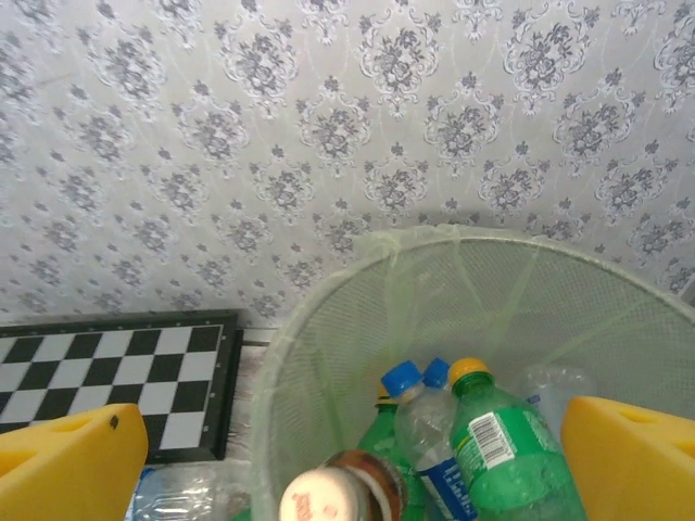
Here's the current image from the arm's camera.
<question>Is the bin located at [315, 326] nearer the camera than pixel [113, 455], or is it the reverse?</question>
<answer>Pixel [113, 455].</answer>
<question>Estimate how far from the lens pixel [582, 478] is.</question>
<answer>Roughly 3.4 inches.</answer>
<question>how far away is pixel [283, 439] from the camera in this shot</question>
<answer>Roughly 8.9 inches.</answer>
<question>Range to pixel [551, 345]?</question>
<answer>Roughly 13.2 inches.</answer>
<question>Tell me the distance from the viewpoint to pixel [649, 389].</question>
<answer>Roughly 10.8 inches.</answer>
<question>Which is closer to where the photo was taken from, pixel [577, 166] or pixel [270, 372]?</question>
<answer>Pixel [270, 372].</answer>
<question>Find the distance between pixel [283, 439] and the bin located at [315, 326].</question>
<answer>Roughly 2.7 inches.</answer>
